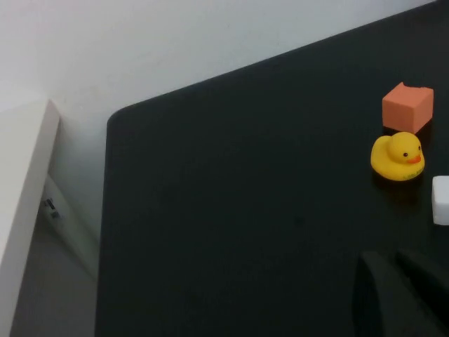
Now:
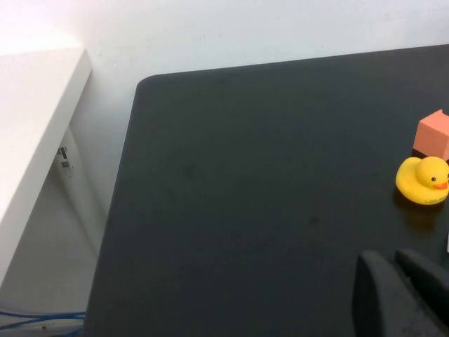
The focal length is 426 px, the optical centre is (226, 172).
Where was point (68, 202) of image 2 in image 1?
[67, 250]
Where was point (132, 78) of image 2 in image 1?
[101, 117]
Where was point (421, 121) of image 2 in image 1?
[384, 99]
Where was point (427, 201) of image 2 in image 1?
[405, 177]
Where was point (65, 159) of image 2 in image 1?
[53, 209]
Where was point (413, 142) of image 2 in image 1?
[382, 120]
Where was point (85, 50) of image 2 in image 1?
[50, 100]
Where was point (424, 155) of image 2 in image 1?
[394, 131]
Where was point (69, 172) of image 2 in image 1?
[60, 221]
